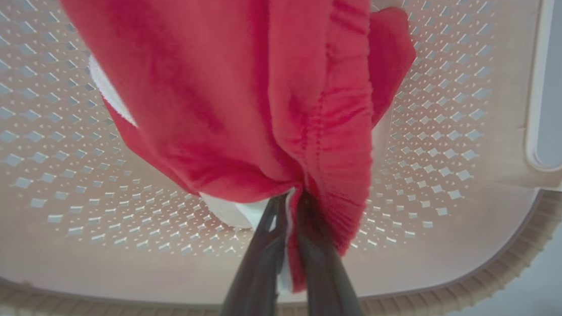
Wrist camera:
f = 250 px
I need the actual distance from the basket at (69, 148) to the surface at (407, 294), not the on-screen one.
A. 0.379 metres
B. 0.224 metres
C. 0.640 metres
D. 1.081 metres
B
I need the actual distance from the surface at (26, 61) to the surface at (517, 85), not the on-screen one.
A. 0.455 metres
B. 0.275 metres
B
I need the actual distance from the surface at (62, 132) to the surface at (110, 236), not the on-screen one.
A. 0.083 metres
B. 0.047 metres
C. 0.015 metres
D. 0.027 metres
A
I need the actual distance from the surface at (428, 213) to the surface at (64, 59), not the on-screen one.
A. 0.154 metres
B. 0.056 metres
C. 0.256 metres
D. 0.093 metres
C
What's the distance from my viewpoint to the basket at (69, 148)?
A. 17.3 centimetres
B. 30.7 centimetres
A
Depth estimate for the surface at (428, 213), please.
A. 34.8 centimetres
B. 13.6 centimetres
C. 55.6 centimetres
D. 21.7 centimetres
B
